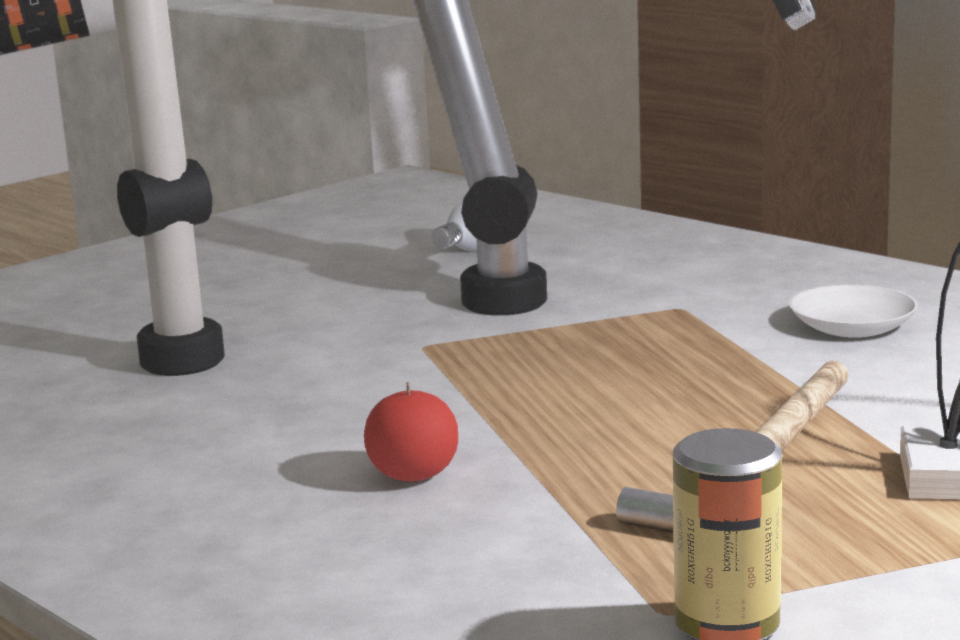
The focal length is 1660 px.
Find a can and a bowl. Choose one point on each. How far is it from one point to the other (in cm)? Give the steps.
Can: pixel (727, 535), depth ≈ 99.3 cm
Bowl: pixel (853, 309), depth ≈ 161.3 cm
Difference in the image plane ≈ 25.6 cm
Depth difference = 161.3 − 99.3 = 62.0 cm
Distance = √(difference in the image plane² + depth difference²) = √(25.6² + 62.0²) = 67.1 cm
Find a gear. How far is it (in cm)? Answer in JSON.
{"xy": [801, 16], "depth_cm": 155.7}
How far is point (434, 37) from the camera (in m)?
1.60
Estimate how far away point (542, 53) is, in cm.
538.1
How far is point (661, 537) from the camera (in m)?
1.17
